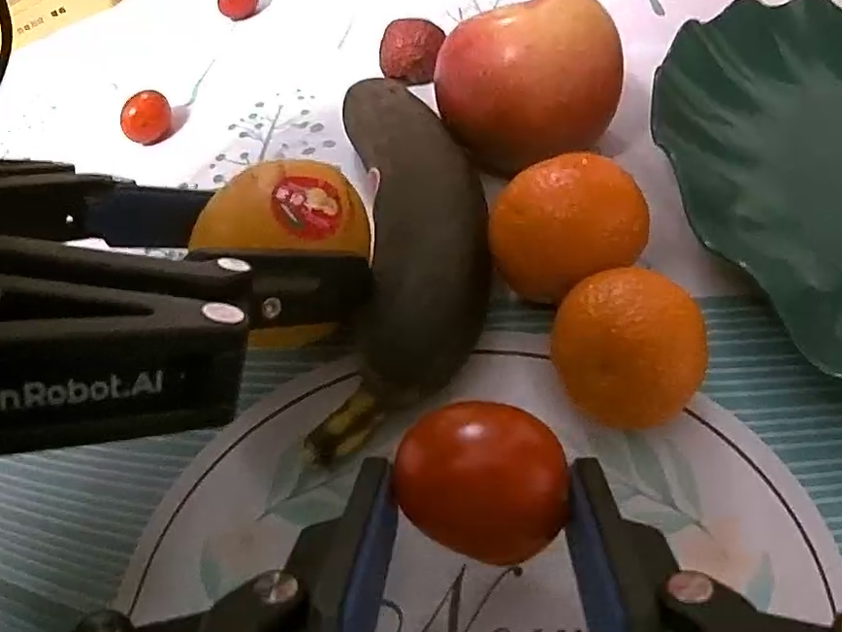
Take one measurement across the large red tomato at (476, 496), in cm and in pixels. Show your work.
Physical span ≈ 3.0 cm
Endpoints: (454, 552), (514, 406)
Span in the image = √((514 - 454)² + (552 - 406)²) = 158 px
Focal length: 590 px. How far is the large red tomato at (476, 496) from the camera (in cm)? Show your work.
Distance = focal length · physical span / span in the image = 590 · 3.0 / 158 = 11.2 cm
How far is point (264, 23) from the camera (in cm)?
31.6
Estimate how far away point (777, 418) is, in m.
0.15
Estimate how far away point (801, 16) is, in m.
0.23
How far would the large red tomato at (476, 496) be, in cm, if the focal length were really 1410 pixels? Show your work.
Distance = focal length · physical span / span in the image = 1410 · 3.0 / 158 = 26.8 cm
